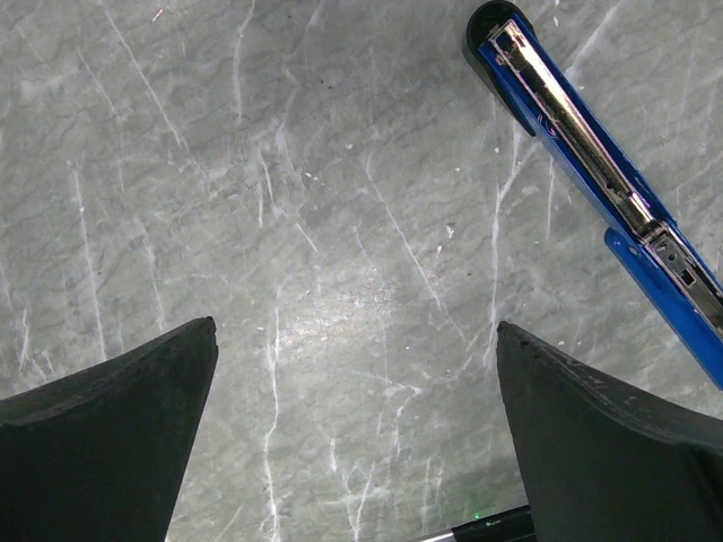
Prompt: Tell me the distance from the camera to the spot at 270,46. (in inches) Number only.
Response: 9.6

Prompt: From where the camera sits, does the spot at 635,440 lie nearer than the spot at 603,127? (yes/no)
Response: Yes

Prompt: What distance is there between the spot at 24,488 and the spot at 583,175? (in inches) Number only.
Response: 9.7

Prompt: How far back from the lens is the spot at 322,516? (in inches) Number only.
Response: 13.5

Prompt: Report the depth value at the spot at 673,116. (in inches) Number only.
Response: 10.0

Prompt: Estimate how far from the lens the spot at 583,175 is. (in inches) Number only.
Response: 9.5

